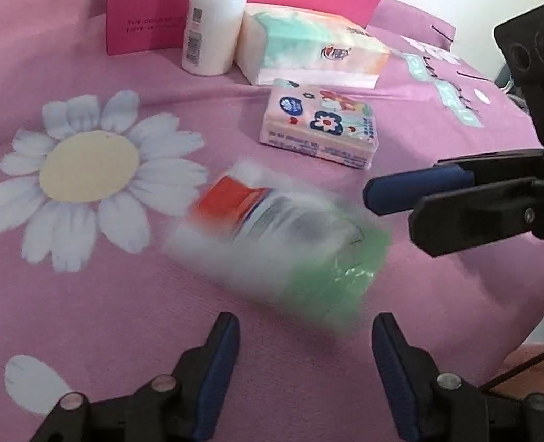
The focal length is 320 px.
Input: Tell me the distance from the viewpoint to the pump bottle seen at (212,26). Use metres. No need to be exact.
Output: Roughly 0.21 m from the viewpoint.
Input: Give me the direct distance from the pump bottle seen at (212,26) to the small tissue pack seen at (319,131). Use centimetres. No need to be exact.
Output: About 12 cm.
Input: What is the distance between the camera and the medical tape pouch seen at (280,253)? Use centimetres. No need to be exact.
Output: Looks like 14 cm.
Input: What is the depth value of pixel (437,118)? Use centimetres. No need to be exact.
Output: The depth is 30 cm.
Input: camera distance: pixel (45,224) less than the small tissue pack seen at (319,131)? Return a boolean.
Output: true
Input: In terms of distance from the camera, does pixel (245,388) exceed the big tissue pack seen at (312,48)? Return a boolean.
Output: false
